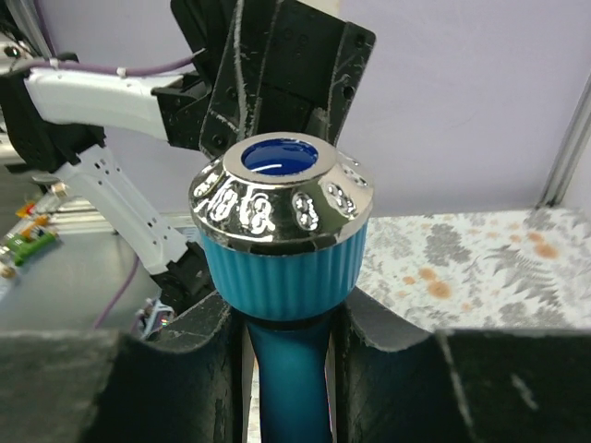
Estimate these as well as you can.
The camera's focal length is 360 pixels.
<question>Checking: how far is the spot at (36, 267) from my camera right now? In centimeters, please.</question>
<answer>Approximately 79.4 cm.</answer>
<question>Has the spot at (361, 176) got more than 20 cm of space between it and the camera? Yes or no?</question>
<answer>no</answer>
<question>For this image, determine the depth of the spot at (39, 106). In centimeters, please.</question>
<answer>Approximately 40.5 cm.</answer>
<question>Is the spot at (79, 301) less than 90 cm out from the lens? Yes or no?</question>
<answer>yes</answer>
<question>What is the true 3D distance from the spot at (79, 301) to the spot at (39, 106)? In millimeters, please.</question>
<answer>431 mm</answer>
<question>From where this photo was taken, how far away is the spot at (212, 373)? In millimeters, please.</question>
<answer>About 61 mm from the camera.</answer>
